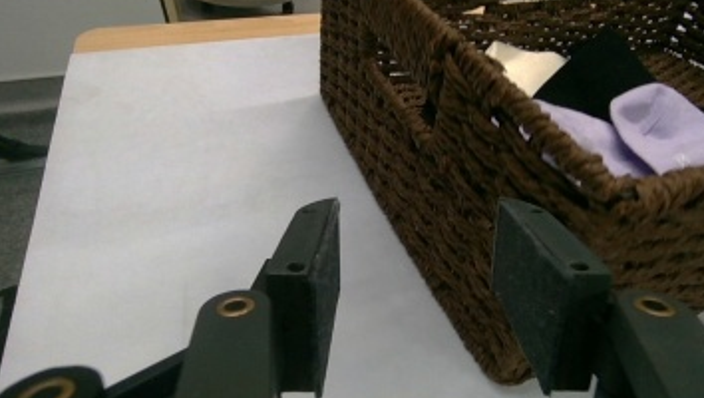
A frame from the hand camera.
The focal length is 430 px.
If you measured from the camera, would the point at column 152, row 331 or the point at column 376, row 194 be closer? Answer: The point at column 152, row 331.
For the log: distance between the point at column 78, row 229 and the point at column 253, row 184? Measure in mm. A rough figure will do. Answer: ~99 mm.
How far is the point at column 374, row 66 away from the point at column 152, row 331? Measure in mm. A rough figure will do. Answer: ~178 mm.
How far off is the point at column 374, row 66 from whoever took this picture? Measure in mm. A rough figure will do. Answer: ~246 mm.
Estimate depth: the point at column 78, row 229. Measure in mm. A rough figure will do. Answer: ~247 mm.
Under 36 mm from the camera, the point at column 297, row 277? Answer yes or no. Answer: No.
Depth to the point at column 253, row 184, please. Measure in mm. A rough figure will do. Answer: ~278 mm.
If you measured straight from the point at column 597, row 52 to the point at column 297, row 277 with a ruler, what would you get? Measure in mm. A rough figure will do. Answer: ~349 mm.
